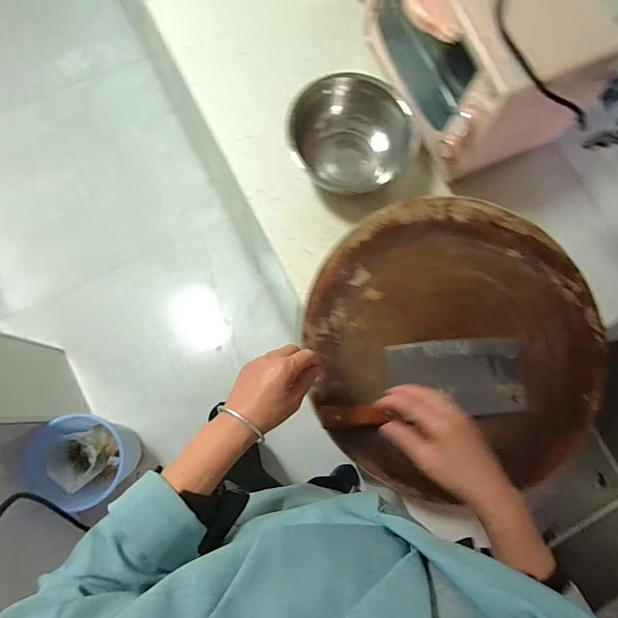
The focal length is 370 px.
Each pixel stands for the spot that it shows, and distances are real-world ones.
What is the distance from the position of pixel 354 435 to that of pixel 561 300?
385mm

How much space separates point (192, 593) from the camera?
184 mm

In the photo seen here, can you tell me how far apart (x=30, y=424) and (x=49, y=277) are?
1.892 ft

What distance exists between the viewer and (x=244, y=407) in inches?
15.20

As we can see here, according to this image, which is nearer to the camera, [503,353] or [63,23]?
[503,353]

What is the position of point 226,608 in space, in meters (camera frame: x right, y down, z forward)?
(-0.044, 0.160, 0.181)

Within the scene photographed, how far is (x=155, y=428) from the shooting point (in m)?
1.385

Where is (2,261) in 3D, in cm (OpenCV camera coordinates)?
(-115.8, -16.2, 149.1)

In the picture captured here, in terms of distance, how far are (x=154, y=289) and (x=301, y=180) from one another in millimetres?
985

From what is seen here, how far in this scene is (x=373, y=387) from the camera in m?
0.540

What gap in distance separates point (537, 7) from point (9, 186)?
179.4 cm

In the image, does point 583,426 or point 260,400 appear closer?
point 260,400

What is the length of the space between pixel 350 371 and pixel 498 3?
0.533 meters

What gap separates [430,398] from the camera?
1.308 ft

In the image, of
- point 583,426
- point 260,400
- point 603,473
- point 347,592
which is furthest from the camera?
point 603,473

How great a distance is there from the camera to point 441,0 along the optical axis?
572 mm

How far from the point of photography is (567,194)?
27.54 inches

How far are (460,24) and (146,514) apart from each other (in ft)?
2.307

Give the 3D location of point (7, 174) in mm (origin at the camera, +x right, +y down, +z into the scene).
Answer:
(-1178, -505, 1590)

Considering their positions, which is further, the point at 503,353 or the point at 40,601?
the point at 503,353

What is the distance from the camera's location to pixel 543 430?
1.786ft

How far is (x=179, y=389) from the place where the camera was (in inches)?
55.63

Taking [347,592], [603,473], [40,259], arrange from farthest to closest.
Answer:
[40,259] → [603,473] → [347,592]
